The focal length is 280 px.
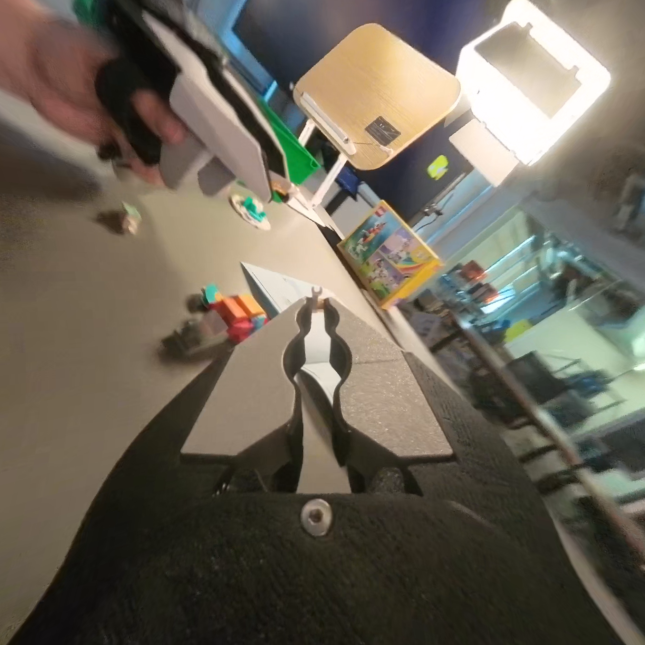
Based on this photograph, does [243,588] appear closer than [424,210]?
Yes

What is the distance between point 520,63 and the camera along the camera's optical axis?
454 mm

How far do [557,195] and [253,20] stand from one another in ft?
16.892

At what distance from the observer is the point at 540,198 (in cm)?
457.2

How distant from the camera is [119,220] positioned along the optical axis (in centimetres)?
20.1

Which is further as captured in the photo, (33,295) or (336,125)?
(336,125)

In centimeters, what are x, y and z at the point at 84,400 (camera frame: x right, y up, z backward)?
(-10.1, -3.3, -11.6)

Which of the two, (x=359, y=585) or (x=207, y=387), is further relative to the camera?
(x=207, y=387)

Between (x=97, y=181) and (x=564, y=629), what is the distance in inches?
12.09

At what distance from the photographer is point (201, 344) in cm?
17.0

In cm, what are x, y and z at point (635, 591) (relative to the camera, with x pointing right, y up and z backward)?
(134.8, -116.1, -120.7)

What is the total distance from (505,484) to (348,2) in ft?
5.973

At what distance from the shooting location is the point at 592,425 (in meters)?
4.716

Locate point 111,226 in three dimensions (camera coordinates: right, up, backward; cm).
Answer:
(-14.6, 6.6, -19.1)

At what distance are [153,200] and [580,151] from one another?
5.436 metres

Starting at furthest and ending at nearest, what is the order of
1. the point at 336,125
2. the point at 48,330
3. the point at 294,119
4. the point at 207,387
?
the point at 294,119, the point at 336,125, the point at 48,330, the point at 207,387

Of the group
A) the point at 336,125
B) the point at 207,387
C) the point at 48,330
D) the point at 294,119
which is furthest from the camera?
the point at 294,119

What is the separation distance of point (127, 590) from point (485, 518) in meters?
0.062

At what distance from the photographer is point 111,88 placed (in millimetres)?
140

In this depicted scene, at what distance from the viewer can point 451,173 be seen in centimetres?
200.5

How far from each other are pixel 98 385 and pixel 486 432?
0.151 m

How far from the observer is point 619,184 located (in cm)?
368.7

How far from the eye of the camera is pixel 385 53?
0.598m
